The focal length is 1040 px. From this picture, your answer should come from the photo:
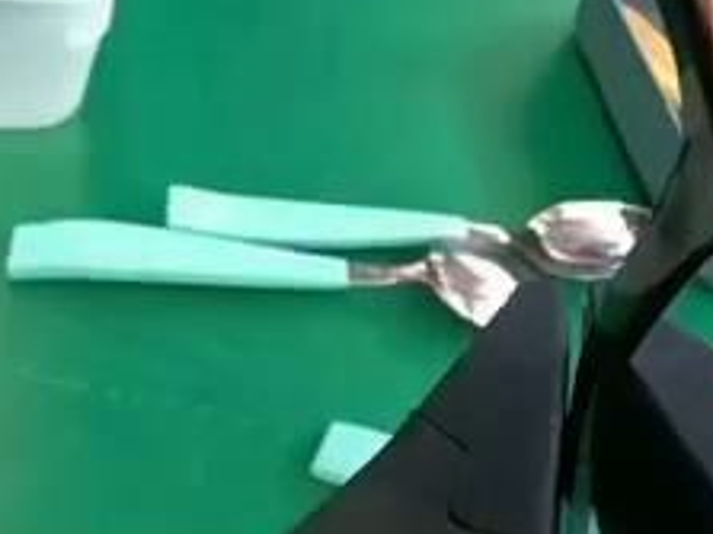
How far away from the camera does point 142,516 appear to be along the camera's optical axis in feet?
1.019

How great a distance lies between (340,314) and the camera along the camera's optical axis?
368 mm

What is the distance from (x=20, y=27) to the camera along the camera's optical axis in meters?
0.342

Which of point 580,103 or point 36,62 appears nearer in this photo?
point 36,62

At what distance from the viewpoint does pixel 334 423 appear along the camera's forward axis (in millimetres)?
342

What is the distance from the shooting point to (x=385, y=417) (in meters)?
0.349

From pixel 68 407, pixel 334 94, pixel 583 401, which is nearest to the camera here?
pixel 583 401

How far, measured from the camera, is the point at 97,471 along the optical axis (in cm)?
31.5

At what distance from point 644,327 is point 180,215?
0.287m

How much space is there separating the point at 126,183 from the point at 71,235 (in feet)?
0.129

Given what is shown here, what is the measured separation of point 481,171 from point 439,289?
7.5cm

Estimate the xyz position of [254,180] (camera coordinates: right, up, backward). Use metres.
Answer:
(-0.037, 0.033, -0.394)

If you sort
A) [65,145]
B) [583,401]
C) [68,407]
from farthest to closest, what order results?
[65,145] → [68,407] → [583,401]

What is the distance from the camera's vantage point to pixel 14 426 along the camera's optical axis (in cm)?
31.7

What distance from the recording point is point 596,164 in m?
0.448

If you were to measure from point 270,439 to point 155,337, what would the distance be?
0.163ft

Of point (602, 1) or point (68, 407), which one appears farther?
point (602, 1)

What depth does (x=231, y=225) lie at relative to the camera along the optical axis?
365mm

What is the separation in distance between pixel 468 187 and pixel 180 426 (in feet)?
0.511

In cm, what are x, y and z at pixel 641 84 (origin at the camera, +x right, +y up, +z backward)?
(12.2, 7.8, -43.0)

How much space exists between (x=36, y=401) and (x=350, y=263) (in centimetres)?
11.1

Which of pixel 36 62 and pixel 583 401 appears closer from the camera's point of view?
pixel 583 401

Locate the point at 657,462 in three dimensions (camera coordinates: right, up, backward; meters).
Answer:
(0.022, -0.014, -0.077)
